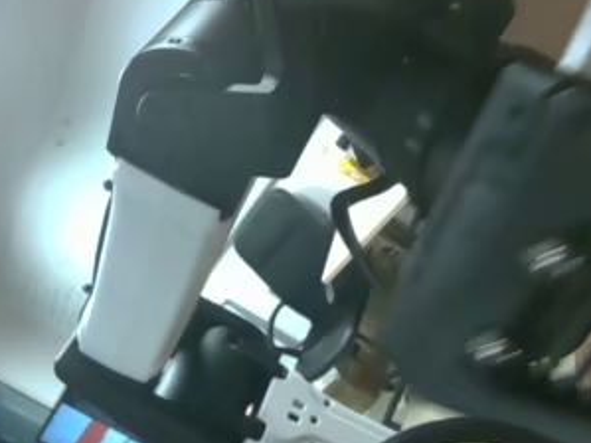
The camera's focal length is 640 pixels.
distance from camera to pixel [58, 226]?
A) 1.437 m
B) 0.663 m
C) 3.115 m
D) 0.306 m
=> C
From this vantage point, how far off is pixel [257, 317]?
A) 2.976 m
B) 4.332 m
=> A
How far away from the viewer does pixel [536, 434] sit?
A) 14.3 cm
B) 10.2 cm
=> B
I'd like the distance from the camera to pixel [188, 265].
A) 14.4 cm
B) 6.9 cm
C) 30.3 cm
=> C
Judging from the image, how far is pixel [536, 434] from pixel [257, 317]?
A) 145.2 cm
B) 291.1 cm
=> B
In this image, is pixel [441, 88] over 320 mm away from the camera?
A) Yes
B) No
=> B
